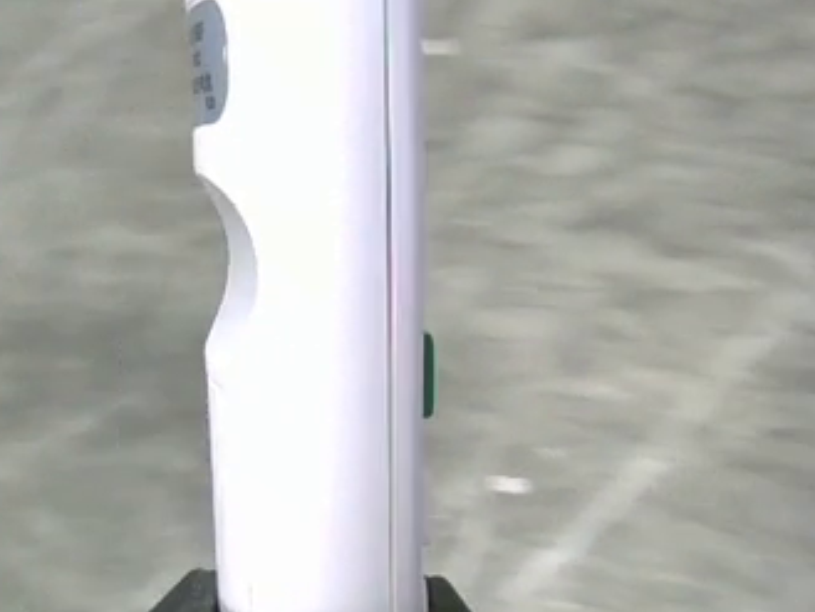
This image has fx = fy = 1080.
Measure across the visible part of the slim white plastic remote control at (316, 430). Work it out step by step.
True span ~ 2.2 cm
Opposite edges: (212, 432), (423, 429)
Span in the image = sqrt((423 - 212)**2 + (432 - 429)**2) = 211 px
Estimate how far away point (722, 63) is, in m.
0.30
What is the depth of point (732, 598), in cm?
28.6
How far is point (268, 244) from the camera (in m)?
0.10
